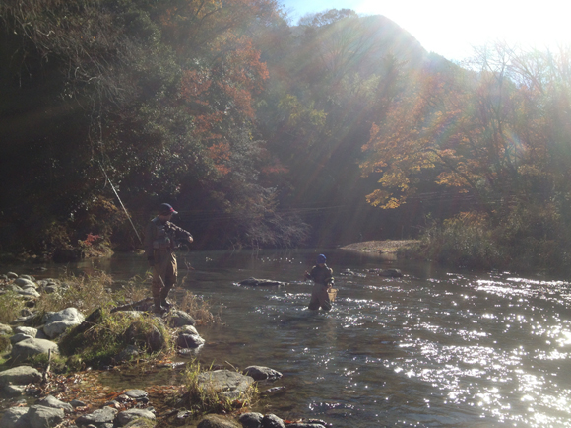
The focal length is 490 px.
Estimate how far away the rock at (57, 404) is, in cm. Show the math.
Edge pixels: (38, 400), (73, 410)
Physical span ≈ 37.5 cm
Span in pixels = √((73 − 38)² + (410 − 400)²) = 36 px
Depth = focal length × physical span ÷ span in pixels = 490 × 37.5 ÷ 36 = 510.4 cm
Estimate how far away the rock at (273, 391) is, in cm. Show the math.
Edge pixels: (261, 392), (285, 387)
Physical span ≈ 30.4 cm
Span in pixels = √((285 − 261)² + (392 − 387)²) = 25 px
Depth = focal length × physical span ÷ span in pixels = 490 × 30.4 ÷ 25 = 595.8 cm
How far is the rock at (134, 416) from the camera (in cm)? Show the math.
Edge pixels: (114, 422), (154, 415)
Physical span ≈ 41.6 cm
Span in pixels = √((154 − 114)² + (422 − 415)²) = 41 px
Depth = focal length × physical span ÷ span in pixels = 490 × 41.6 ÷ 41 = 497.2 cm
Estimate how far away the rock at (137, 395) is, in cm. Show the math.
Edge pixels: (124, 393), (148, 393)
Physical span ≈ 27.3 cm
Span in pixels = 148 − 124 = 24 px
Depth = focal length × physical span ÷ span in pixels = 490 × 27.3 ÷ 24 = 557.4 cm
